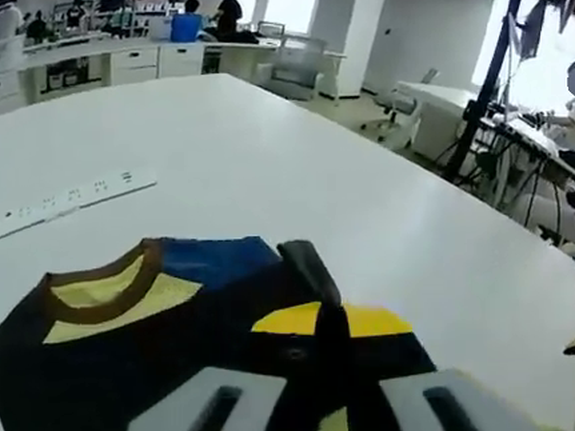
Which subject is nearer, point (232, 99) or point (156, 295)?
point (156, 295)

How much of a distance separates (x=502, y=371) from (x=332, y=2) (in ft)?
14.790

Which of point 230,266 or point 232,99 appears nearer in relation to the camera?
point 230,266

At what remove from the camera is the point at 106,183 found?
32.8 cm

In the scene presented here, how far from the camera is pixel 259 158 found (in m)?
0.441

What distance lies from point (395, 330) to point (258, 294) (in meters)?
0.151

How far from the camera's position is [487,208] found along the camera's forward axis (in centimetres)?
42.2

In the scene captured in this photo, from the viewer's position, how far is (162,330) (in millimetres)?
191

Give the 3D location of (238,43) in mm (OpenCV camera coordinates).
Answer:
(-490, -1499, 2145)

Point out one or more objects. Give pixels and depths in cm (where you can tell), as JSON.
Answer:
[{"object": "white power strip", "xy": [70, 203]}, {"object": "brown-trimmed collar", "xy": [110, 287], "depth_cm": 21.0}]

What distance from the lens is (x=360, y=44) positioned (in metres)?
3.578

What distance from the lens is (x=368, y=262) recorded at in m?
0.292

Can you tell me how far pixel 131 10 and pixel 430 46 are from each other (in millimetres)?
5354

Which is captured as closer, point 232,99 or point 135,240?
point 135,240

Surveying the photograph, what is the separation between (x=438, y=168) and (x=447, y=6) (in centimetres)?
296.6

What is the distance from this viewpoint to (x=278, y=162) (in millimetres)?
442

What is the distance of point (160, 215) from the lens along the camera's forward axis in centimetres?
30.4

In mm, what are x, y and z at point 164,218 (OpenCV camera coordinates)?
(-140, 5, 301)
